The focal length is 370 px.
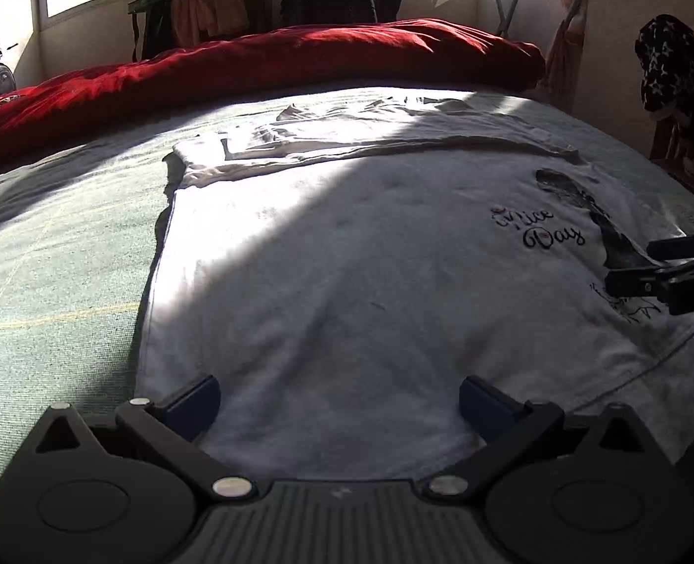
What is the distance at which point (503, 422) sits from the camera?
10.1 centimetres

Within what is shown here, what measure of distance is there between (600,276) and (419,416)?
167 millimetres

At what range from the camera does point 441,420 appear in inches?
5.40

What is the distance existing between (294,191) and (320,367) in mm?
164

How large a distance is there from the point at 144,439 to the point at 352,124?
15.66 inches

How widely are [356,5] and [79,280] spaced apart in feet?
5.267

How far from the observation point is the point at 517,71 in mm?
779

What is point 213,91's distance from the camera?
614 mm

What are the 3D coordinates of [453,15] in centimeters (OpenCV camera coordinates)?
(80.2, -199.8, 214.1)

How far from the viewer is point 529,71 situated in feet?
2.580

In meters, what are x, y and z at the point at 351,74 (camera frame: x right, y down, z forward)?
(0.010, -0.427, 0.675)

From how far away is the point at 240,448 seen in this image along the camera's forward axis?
0.414 feet

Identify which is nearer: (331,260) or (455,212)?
(331,260)

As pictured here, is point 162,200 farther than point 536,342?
Yes

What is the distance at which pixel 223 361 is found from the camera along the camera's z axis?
0.510 feet

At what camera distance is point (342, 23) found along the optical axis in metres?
1.340

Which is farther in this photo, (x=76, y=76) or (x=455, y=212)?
(x=76, y=76)

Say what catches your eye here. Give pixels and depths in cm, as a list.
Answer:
- bed (48,265): 21.8 cm
